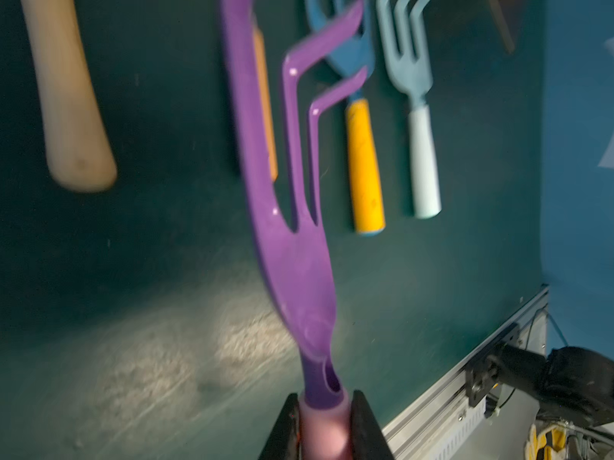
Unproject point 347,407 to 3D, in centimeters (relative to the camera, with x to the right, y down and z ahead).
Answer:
(1.3, 5.2, 7.8)

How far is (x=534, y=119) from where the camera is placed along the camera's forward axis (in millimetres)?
459

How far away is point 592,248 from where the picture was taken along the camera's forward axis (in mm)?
452

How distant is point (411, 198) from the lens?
27.4 centimetres

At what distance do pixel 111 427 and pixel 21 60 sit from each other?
173 mm

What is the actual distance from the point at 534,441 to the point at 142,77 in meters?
0.860

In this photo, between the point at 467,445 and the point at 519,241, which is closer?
the point at 467,445

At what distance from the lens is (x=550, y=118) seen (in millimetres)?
468

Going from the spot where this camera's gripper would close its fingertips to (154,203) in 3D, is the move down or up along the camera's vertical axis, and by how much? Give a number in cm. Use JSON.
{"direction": "up", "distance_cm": 6.7}

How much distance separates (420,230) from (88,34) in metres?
0.294

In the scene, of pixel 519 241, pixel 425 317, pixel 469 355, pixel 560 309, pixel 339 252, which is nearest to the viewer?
pixel 339 252

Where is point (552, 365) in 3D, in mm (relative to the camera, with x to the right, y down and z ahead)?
(346, 179, 329)

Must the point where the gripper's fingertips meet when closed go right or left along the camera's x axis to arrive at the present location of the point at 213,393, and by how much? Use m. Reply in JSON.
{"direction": "left", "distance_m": 0.069}

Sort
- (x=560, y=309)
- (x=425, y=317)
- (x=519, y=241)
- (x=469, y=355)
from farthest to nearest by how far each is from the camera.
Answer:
(x=560, y=309) > (x=519, y=241) > (x=469, y=355) > (x=425, y=317)

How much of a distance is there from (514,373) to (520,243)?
219 millimetres

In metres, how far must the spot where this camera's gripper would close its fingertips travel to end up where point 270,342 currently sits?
0.109

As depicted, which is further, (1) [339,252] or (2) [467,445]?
(2) [467,445]

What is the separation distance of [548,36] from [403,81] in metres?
0.452

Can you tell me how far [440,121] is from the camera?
0.979 feet

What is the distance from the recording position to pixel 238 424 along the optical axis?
18.3 cm

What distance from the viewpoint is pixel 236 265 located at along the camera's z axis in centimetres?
17.8

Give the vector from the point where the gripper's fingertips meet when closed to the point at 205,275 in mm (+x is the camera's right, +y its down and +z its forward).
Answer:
(-71, -26, 75)

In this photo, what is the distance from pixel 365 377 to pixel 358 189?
172mm

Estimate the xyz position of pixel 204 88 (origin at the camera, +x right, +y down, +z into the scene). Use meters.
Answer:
(-0.061, -0.080, 0.165)

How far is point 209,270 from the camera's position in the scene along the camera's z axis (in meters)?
0.170

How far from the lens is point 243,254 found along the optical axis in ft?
0.592

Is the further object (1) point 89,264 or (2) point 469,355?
(2) point 469,355
